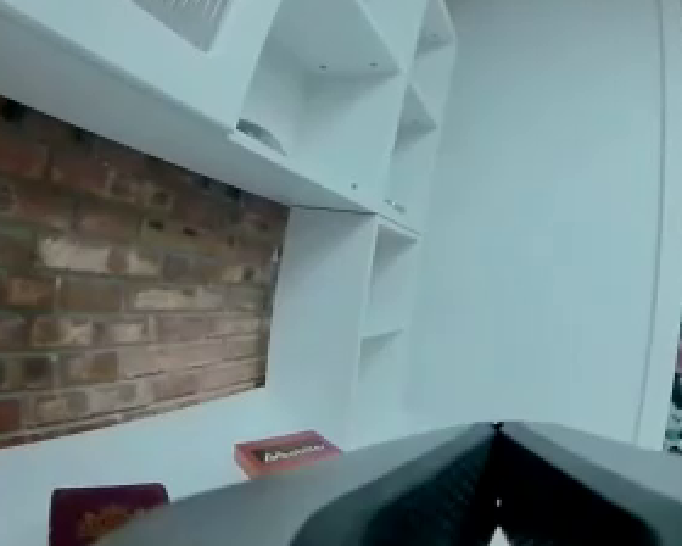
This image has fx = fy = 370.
Q1. i need the depth for the point at x=634, y=123
A1. About 926 mm.

Q2. Can you tell me which is farther away, the point at x=217, y=125 or the point at x=619, y=30?
A2. The point at x=619, y=30.

Q3. Depth estimate for the point at x=461, y=391, please.
A3. About 1174 mm.

Q4. What's the spatial distance between the point at x=288, y=230 and the point at x=658, y=430?
A4. About 1274 mm.

